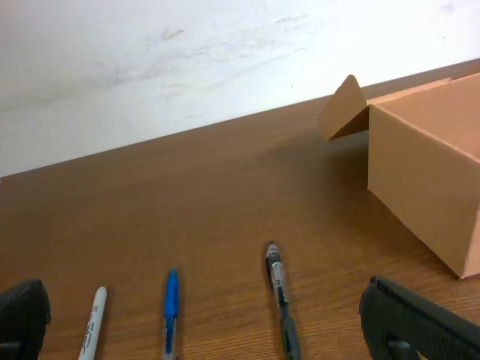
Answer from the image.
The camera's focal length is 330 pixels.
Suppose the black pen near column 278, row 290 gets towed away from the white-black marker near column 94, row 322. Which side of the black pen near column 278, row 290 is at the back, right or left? Left
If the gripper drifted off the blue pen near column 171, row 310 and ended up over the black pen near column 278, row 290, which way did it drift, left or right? Right
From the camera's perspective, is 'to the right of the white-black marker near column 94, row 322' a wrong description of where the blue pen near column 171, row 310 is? No
